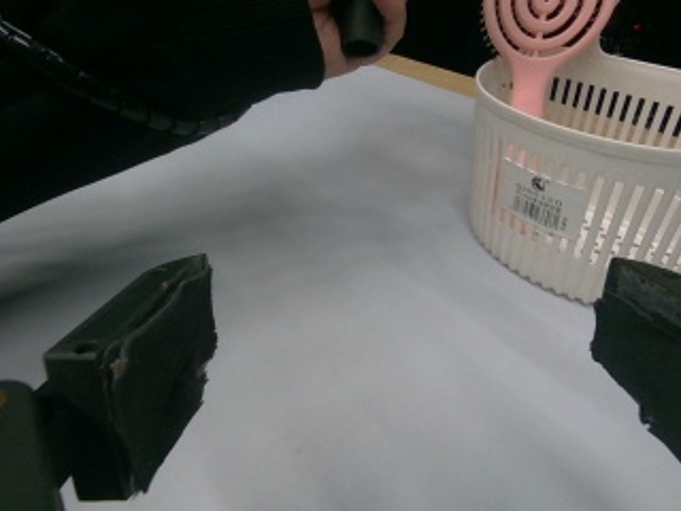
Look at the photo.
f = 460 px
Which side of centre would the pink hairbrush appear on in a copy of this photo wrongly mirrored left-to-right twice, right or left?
right
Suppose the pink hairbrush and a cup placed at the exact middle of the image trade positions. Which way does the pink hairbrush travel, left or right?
left
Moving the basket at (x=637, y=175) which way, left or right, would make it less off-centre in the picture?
left
